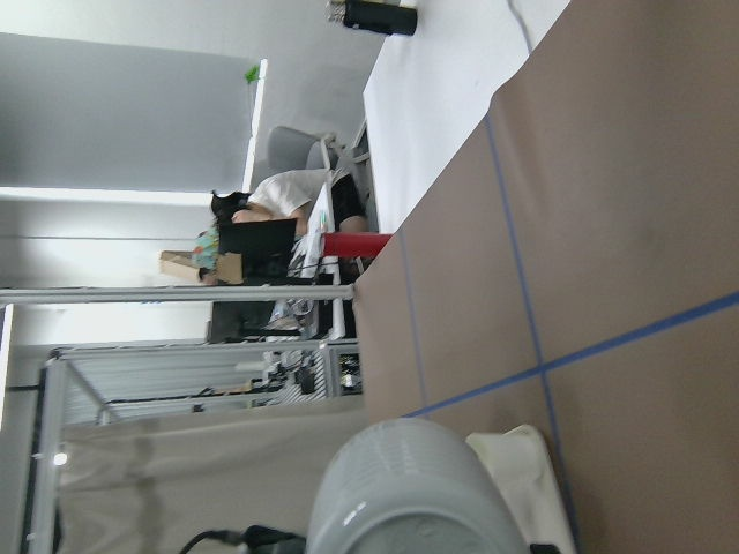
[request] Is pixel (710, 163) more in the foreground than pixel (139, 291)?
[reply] Yes
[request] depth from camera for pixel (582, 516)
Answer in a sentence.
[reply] It's 0.63 m away.
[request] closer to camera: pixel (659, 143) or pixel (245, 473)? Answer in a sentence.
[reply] Pixel (659, 143) is the nearer one.
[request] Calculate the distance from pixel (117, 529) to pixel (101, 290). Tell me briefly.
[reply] About 0.84 m, straight-line.
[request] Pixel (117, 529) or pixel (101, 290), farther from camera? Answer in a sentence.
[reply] It would be pixel (117, 529).
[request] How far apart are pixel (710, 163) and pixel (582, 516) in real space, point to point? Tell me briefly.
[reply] Roughly 0.42 m in a straight line.
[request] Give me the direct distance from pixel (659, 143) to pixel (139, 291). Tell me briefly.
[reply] Best guess: 1.22 m.
